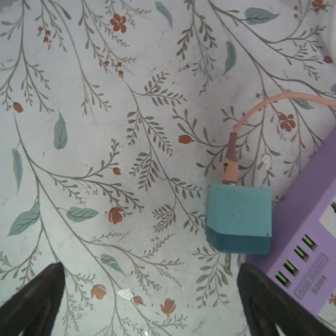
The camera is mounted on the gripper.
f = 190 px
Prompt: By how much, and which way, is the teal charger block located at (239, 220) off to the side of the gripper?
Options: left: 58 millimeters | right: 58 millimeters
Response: right: 58 millimeters

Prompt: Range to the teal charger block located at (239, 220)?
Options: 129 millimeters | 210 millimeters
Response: 129 millimeters

